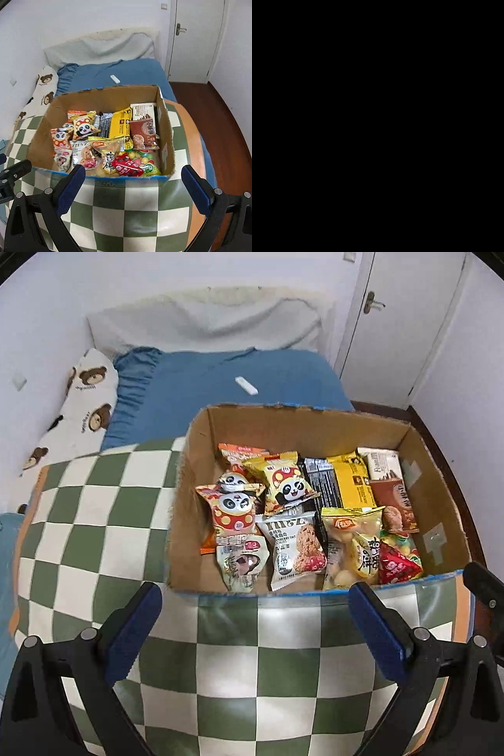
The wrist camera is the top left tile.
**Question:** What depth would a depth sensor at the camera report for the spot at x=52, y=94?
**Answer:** about 1.092 m

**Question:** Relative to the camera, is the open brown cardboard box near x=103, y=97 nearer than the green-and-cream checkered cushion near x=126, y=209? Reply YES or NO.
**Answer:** NO

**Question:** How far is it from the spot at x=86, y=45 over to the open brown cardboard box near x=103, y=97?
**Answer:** about 1.362 m

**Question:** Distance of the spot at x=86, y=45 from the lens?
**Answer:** about 1.228 m

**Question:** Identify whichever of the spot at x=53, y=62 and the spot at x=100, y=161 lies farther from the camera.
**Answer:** the spot at x=53, y=62

